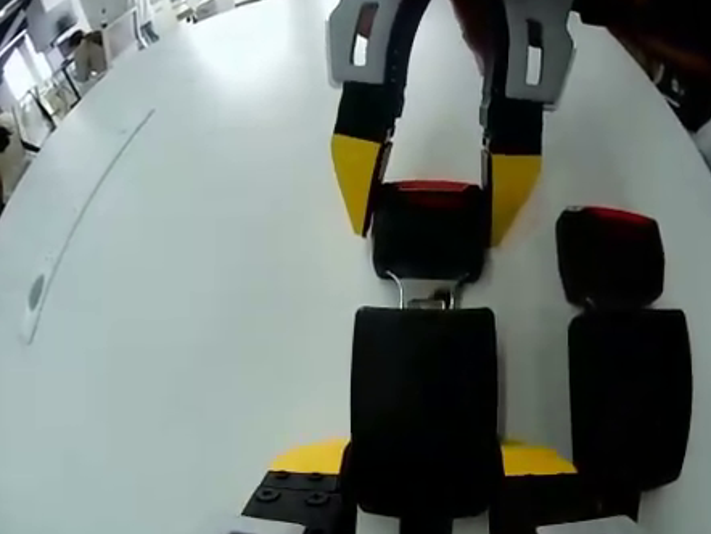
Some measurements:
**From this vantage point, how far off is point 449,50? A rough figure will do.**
26 centimeters

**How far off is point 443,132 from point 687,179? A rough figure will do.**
19 centimeters

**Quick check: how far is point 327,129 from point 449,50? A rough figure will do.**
15 centimeters

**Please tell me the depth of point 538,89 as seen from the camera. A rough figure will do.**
11 centimeters

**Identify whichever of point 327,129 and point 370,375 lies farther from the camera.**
point 327,129

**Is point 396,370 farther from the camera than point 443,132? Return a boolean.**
false

